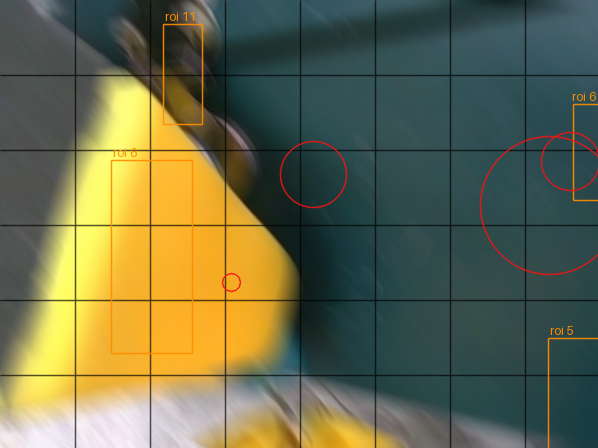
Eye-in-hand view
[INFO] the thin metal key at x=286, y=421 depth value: 9 centimetres.
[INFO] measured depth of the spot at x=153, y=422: 19 centimetres.
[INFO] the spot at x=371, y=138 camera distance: 9 centimetres.
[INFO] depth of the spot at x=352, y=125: 9 centimetres.
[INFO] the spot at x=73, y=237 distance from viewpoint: 5 centimetres.
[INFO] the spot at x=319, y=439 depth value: 8 centimetres.
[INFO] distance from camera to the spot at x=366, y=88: 8 centimetres.
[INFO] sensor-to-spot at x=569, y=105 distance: 7 centimetres.
